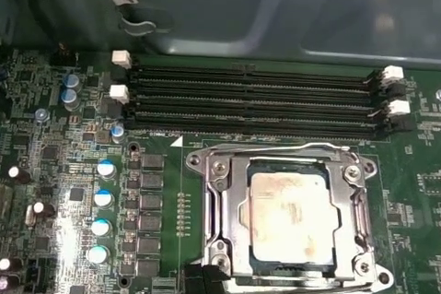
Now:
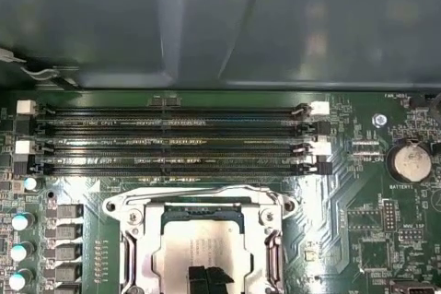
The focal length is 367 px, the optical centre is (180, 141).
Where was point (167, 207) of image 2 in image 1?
[252, 162]
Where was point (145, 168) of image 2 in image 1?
[227, 125]
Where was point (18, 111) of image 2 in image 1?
[113, 60]
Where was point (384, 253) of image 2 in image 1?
out of view
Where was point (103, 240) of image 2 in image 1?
[186, 193]
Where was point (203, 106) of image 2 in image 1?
[281, 73]
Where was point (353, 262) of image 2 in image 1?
[437, 226]
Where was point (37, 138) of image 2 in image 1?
[128, 88]
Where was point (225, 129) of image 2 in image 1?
[302, 94]
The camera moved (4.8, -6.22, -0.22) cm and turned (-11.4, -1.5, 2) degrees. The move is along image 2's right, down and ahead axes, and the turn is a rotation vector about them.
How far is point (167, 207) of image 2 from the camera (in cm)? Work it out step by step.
Match in image 1: (252, 162)
Lens distortion: small
Corrected for the turn = (252, 162) rotated by (11.4, 1.5, -2) degrees = (262, 86)
Shift in y = 86 − 207 = -121 px
Pixels from centre = 86 − 141 = -55 px
Depth = (focal length × move down − pixels from centre × move ahead) ÷ shift = (367 × (-6.22) − (-55) × (-0.22)) ÷ (-121) = (-2282.74 − 12.1) ÷ (-121) = -2294.84 ÷ (-121) = 19.0 cm
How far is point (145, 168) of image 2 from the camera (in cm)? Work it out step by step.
Match in image 1: (227, 125)
Lens distortion: small
Corrected for the turn = (227, 125) rotated by (11.4, 1.5, -2) degrees = (236, 48)
Shift in y = 48 − 168 = -120 px
Pixels from centre = 48 − 141 = -93 px
Depth = (focal length × move down − pixels from centre × move ahead) ÷ shift = (367 × (-6.22) − (-93) × (-0.22)) ÷ (-120) = (-2282.74 − 20.46) ÷ (-120) = -2303.2 ÷ (-120) = 19.2 cm
